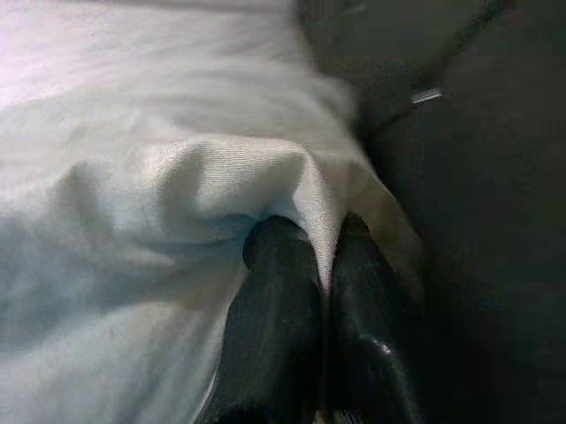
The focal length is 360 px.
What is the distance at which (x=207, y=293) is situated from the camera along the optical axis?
96mm

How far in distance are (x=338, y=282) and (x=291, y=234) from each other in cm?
1.4

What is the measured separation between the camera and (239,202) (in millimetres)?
81

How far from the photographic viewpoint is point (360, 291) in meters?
0.063

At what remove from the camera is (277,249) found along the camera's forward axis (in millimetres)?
71

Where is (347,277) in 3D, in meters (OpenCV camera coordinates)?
(0.012, 0.013, 0.066)

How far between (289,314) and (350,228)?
0.024 meters

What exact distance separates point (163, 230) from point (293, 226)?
0.102 ft

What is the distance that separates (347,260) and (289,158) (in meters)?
0.025

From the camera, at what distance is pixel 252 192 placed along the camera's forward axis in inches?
3.14

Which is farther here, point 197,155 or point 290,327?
point 197,155

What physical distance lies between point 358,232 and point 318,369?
0.027m

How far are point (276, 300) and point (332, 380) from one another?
0.72 inches

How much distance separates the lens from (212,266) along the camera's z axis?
9.4cm

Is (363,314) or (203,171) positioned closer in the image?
(363,314)

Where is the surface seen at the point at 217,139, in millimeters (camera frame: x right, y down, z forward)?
(-15, -16, 84)

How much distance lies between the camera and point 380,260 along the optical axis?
69 mm

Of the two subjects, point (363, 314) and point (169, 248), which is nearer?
point (363, 314)

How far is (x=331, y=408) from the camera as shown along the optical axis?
0.213 feet

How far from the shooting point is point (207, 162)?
8.1 centimetres

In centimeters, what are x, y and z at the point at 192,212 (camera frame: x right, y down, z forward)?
(-2.1, 0.1, 8.4)
